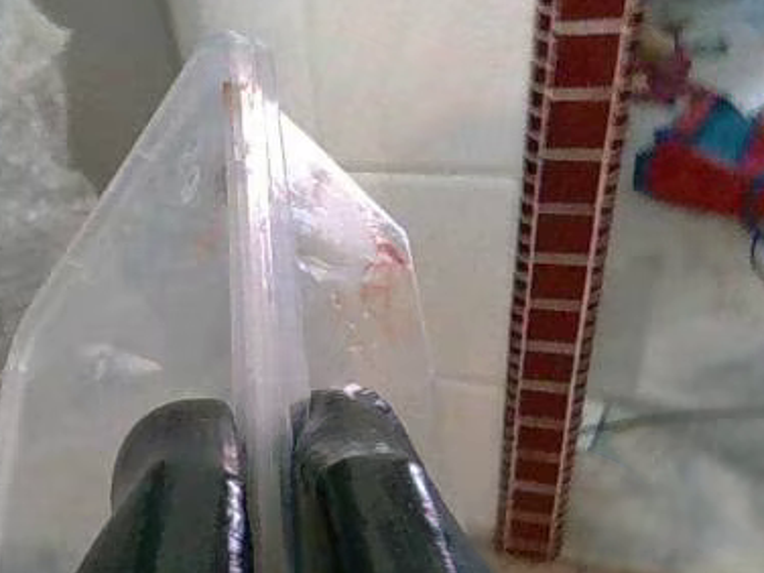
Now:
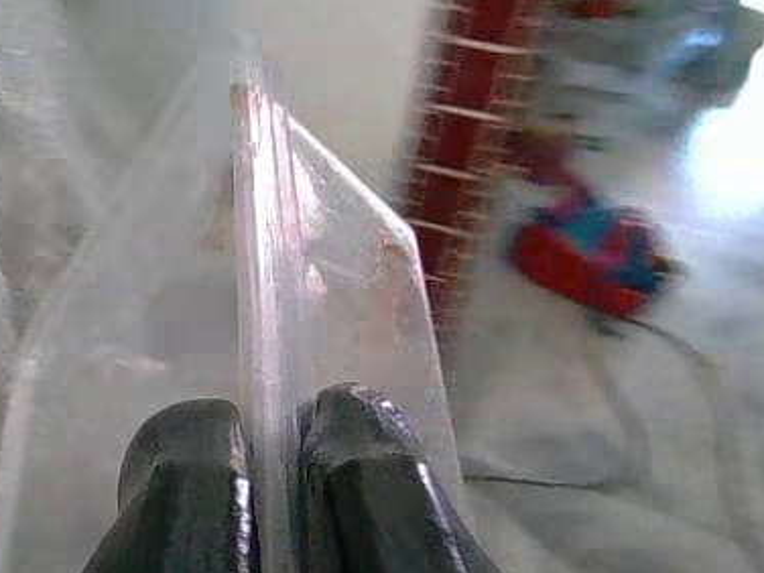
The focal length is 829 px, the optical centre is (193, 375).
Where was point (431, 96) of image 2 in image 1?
[538, 18]
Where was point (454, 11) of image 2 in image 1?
out of view
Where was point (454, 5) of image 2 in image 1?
out of view
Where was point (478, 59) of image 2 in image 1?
out of view
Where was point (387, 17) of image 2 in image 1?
out of view
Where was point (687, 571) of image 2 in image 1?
out of view
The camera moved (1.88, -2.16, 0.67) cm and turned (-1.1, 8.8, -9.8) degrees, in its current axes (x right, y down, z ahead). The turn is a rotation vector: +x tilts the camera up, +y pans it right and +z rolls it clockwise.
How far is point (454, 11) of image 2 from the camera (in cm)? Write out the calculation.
In image 1: out of view, so can't triangulate
Estimated depth ~ 55.9 cm
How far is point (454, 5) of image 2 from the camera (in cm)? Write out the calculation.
In image 1: out of view, so can't triangulate
Estimated depth ~ 55.7 cm
